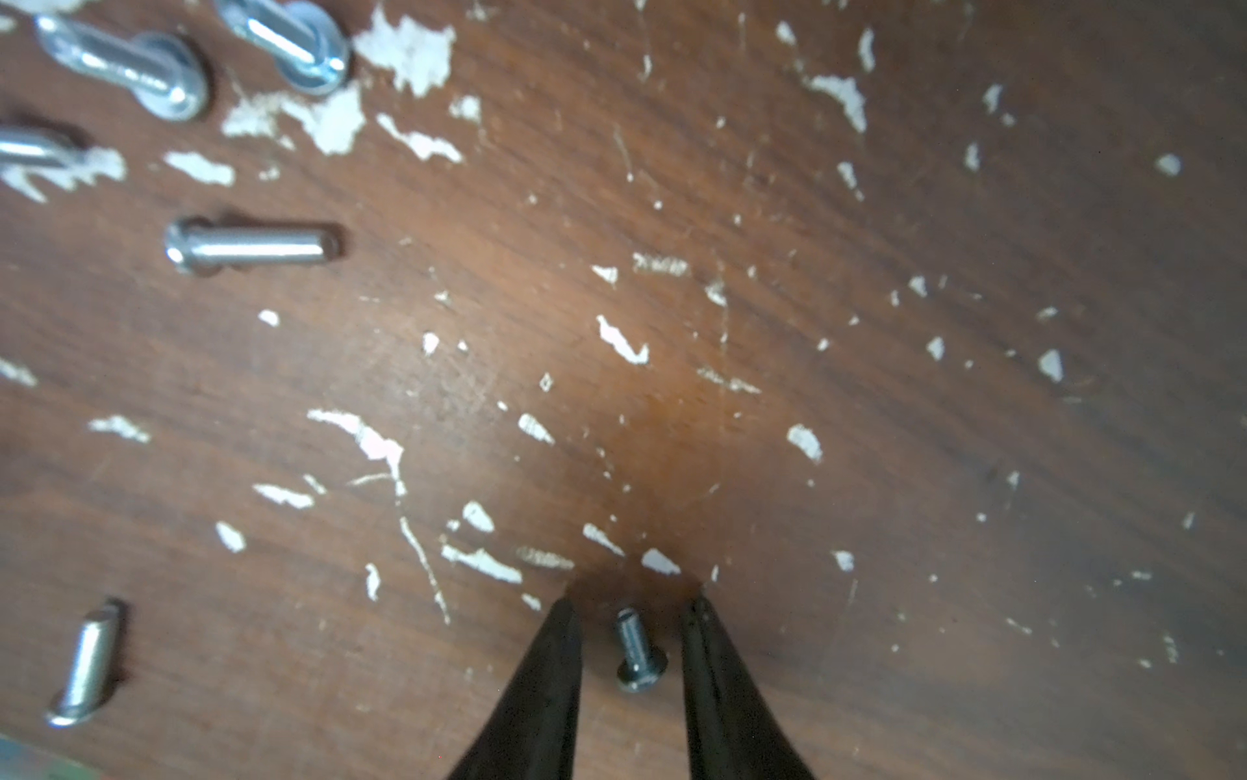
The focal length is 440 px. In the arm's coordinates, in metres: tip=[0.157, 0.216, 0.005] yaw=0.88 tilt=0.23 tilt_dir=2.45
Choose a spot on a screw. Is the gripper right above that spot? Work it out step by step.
Screw: at (153, 66)
Spot straight below the gripper: (628, 628)
Gap right in the picture ≈ -0.074 m
Gap up in the picture ≈ 0.099 m
Picture right, in the arm's axes = (cos(yaw), sin(yaw)) = (cos(0.88), sin(0.88)) = (0.637, 0.771)
Picture up, in the arm's axes = (-sin(yaw), cos(yaw)) = (-0.771, 0.637)
Move = gap right × picture right + gap up × picture up = -0.074 × (0.637, 0.771) + 0.099 × (-0.771, 0.637) = (-0.123, 0.006) m
New position = tip + move = (0.157, 0.216) + (-0.123, 0.006) = (0.034, 0.222) m
Distance to move = √((-0.123)² + 0.006²) = 0.123 m
Lined up (within 0.02 m)? 0.123 ≥ 0.02, so no
